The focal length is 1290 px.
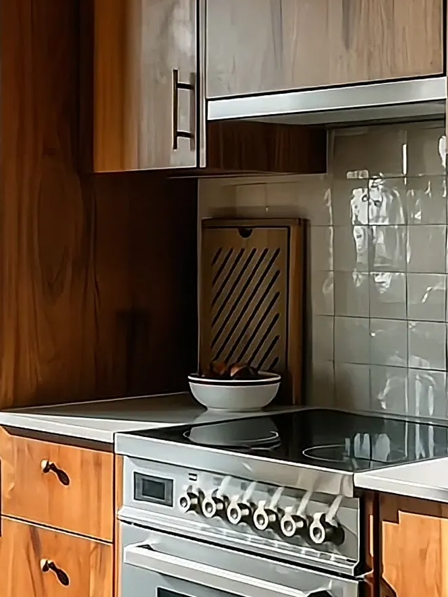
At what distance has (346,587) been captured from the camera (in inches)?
90.1

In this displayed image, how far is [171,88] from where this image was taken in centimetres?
296

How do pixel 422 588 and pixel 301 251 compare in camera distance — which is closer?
pixel 422 588

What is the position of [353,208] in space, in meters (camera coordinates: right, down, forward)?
(0.31, -0.22, 3.12)

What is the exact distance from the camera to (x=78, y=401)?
10.5ft

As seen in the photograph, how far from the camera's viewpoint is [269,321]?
3.29 meters

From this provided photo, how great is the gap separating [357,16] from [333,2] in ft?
0.23

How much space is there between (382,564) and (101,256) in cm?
129

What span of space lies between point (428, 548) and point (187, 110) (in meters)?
1.21

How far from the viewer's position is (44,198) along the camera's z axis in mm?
3119

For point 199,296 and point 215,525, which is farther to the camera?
point 199,296

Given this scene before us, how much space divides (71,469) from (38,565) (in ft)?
0.86

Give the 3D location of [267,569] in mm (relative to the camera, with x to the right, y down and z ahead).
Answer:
(80, 503, 2414)

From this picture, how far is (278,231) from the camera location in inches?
128

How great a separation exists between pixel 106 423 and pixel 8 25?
3.20 feet

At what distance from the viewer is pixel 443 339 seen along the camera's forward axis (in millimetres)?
2934

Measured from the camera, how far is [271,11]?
2.74m

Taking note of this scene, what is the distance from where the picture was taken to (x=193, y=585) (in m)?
2.56

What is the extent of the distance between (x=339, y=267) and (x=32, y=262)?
2.45 ft

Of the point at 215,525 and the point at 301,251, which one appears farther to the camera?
the point at 301,251

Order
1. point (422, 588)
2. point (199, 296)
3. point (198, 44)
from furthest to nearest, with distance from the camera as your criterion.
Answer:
point (199, 296), point (198, 44), point (422, 588)

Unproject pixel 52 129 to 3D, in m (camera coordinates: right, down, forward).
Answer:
(-0.42, -0.41, 3.13)

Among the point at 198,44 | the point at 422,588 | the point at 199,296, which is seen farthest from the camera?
the point at 199,296
